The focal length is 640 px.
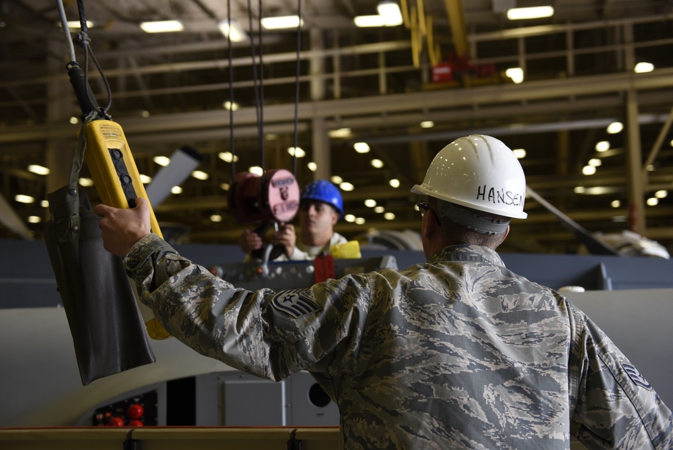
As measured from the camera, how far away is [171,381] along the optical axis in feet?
10.6

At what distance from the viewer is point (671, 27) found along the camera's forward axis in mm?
10844

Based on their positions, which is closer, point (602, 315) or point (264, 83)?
point (602, 315)

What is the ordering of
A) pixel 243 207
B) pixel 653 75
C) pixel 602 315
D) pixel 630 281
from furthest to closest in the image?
pixel 653 75, pixel 630 281, pixel 243 207, pixel 602 315

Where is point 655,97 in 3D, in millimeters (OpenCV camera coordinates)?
(5020, -2009, 10109)

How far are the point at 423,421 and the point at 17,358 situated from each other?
220 centimetres

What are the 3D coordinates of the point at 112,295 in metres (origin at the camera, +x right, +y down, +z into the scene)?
(-0.59, 0.19, 1.69)

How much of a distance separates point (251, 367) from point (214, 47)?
35.9ft

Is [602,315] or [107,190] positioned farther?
[602,315]

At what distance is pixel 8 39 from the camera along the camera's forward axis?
476 inches

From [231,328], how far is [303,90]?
36.9ft

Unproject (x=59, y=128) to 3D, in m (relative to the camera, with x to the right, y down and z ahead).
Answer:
(-5.17, -1.80, 11.97)

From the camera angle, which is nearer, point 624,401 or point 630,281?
point 624,401

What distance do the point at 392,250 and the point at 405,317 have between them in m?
4.14

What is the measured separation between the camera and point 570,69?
1023 cm

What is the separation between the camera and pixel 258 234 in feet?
11.4

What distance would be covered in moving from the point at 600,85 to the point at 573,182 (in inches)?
218

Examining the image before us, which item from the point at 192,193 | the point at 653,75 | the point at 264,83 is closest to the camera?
the point at 653,75

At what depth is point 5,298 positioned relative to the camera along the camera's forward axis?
603 cm

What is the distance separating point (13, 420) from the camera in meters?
2.81

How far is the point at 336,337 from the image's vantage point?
4.30ft

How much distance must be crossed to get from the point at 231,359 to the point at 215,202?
16.8 m

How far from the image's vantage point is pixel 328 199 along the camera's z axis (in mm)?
4527
